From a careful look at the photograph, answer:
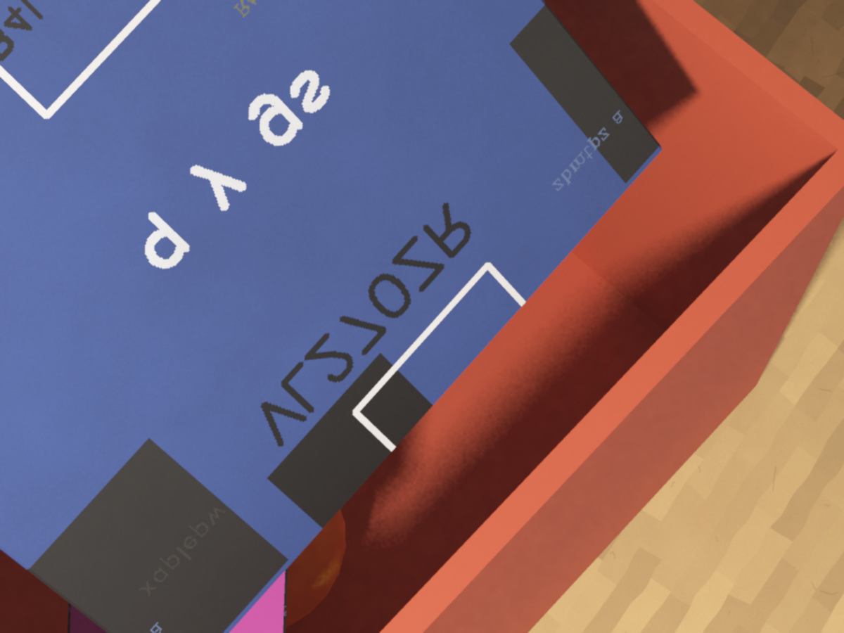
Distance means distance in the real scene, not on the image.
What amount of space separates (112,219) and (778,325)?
0.926ft

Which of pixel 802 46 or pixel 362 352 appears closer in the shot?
pixel 362 352

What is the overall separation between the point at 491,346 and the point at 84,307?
0.305 m

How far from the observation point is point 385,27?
527mm

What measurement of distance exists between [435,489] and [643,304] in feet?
0.360

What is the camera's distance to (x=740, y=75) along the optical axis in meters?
0.596

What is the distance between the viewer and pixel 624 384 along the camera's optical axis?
22.06 inches

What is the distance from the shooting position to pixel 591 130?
566 millimetres

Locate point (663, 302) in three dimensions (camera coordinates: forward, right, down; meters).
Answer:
(0.775, 0.093, -0.005)

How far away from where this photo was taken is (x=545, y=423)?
0.783 m

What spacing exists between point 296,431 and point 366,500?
0.740ft

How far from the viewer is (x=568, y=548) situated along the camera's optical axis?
2.196ft

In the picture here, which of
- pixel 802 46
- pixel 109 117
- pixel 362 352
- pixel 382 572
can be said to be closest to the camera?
pixel 109 117

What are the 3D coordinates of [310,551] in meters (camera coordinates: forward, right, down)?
(0.704, -0.039, 0.082)

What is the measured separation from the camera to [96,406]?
20.49 inches

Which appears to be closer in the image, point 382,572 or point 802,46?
point 382,572

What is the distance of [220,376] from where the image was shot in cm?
53.5

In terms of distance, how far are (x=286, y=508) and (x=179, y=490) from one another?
1.29 inches

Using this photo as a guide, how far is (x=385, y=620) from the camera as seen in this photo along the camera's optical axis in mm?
756

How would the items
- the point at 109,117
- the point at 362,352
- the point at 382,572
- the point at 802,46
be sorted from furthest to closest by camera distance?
the point at 802,46, the point at 382,572, the point at 362,352, the point at 109,117

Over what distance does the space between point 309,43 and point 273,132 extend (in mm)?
25

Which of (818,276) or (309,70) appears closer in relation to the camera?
(309,70)

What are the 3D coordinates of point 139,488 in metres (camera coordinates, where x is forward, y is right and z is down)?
(0.533, -0.075, 0.045)
